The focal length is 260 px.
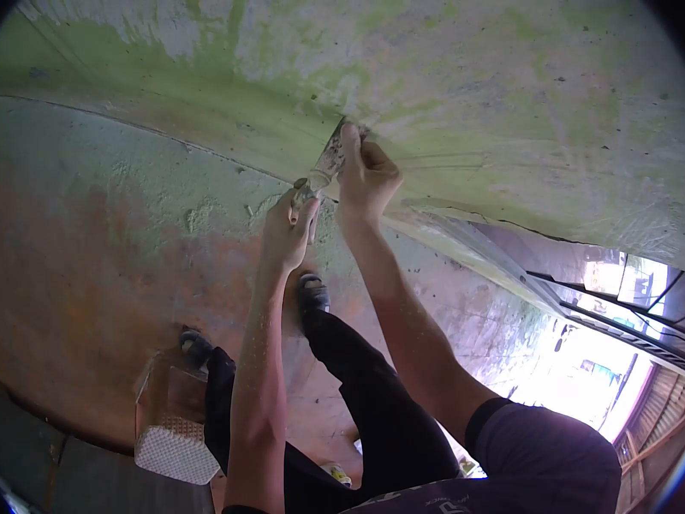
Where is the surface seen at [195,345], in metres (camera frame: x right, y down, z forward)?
(-0.506, 0.307, 0.773)

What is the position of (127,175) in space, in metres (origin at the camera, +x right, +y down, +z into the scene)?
(-0.682, -0.263, 0.599)

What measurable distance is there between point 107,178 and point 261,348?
0.783 metres

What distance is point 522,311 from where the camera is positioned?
194.8 centimetres

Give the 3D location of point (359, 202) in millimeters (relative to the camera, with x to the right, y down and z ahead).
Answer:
(19, -61, 294)

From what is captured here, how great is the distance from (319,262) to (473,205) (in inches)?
26.40

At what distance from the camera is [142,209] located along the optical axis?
649mm

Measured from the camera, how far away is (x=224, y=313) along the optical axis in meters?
0.832

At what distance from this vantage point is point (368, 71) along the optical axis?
17.4 centimetres

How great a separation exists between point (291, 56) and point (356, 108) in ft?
0.302

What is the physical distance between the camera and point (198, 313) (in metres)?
0.797

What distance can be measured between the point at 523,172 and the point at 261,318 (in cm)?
35.6

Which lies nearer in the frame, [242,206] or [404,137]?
[404,137]

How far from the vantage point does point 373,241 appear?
0.306m

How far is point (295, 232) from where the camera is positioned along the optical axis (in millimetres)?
356

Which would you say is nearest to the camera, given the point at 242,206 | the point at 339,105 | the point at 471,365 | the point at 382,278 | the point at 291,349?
the point at 339,105

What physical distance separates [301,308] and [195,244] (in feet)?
1.439

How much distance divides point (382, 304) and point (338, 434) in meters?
1.288

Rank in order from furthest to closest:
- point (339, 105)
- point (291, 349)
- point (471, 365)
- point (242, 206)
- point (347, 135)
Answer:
point (471, 365), point (291, 349), point (242, 206), point (347, 135), point (339, 105)

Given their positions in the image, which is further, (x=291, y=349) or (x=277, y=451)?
(x=291, y=349)

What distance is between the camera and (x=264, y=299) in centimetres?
33.3

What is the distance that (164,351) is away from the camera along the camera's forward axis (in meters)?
0.732

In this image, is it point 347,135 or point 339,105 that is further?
point 347,135
